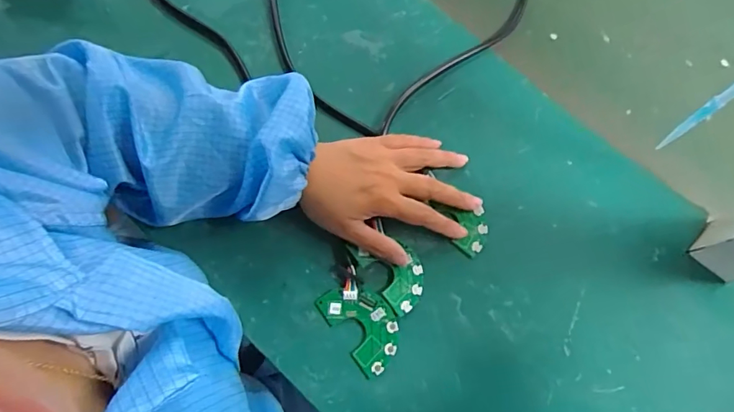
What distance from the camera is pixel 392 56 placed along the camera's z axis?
45.6 centimetres

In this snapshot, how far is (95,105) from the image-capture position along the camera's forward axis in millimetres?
322

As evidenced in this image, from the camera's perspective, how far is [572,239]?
0.414 meters

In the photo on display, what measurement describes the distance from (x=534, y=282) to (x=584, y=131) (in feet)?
0.520

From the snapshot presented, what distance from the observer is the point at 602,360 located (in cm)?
38.8

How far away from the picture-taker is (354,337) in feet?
1.202

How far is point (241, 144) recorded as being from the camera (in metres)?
0.346

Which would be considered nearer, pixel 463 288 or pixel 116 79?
pixel 116 79

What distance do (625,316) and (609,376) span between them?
0.053 meters

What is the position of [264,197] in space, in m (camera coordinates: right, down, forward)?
(-0.072, -0.006, 0.336)

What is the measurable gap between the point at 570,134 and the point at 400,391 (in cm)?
28.0

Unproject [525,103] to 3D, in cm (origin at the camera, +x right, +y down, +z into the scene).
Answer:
(14.9, -9.7, 45.0)

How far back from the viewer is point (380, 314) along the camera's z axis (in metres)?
0.372

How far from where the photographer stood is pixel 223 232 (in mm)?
389

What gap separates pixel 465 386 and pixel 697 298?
21.7 centimetres

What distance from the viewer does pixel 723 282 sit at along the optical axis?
1.324ft

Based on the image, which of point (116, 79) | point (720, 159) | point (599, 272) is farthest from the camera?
point (720, 159)

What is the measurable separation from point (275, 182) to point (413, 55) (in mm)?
205

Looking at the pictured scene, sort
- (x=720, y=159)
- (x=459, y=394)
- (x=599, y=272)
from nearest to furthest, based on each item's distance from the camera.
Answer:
(x=459, y=394) → (x=599, y=272) → (x=720, y=159)

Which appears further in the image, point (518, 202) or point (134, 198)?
point (518, 202)

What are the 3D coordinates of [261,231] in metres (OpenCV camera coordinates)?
(-0.087, 0.021, 0.392)

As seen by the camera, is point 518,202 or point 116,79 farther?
point 518,202

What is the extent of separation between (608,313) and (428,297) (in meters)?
0.154
